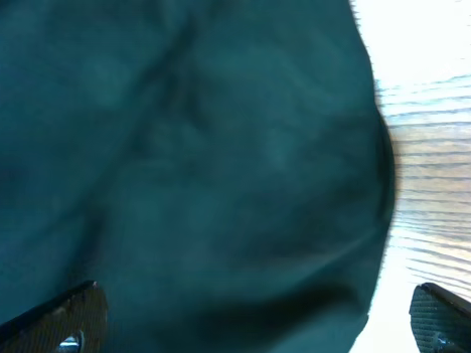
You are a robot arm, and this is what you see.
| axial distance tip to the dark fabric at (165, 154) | 7.5 inches |
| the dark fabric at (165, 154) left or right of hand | left |
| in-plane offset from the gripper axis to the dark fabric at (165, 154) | left 3.1 inches / down 1.0 inches |
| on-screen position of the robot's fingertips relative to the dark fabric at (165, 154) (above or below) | below |
